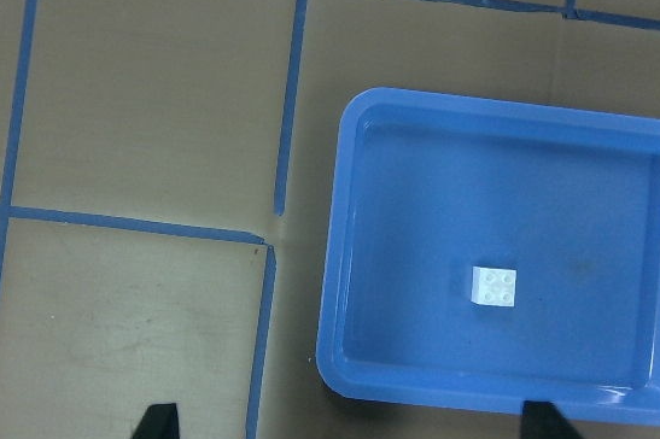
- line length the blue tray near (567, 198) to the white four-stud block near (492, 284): 106 millimetres
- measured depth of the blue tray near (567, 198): 501 millimetres
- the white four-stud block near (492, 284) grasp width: 35 millimetres
